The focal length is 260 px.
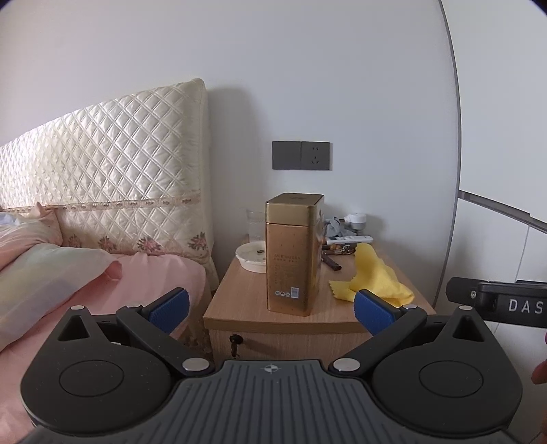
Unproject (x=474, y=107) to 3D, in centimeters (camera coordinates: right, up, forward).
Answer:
(58.1, 36.2, 49.8)

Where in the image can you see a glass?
(256, 225)

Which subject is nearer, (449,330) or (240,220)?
(449,330)

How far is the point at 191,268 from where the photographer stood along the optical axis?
1.878ft

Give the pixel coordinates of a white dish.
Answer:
[251, 256]

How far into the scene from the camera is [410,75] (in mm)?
558

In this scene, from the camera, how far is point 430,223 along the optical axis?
0.703 m

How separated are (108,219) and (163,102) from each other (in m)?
0.354

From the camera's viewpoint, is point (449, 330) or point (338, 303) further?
point (338, 303)

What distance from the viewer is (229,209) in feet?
2.348

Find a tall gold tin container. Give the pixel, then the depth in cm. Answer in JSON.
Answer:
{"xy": [294, 253], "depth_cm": 33.0}

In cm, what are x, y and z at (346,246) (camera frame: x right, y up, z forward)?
(18.1, -4.0, 62.8)

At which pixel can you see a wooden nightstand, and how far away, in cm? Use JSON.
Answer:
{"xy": [239, 307], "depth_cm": 38.6}

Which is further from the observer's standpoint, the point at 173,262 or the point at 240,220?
the point at 240,220

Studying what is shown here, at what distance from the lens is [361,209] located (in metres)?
0.707

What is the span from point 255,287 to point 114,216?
17.98 inches

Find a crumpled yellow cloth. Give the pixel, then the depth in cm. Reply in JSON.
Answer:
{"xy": [373, 277], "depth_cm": 39.2}

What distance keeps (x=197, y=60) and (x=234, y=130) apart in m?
0.246

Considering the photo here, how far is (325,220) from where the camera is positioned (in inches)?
26.86

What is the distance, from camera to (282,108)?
619mm

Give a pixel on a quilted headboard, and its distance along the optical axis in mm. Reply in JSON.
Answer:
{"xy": [102, 164], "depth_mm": 552}

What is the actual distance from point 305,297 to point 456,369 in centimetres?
30.3

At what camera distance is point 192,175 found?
1.892 ft
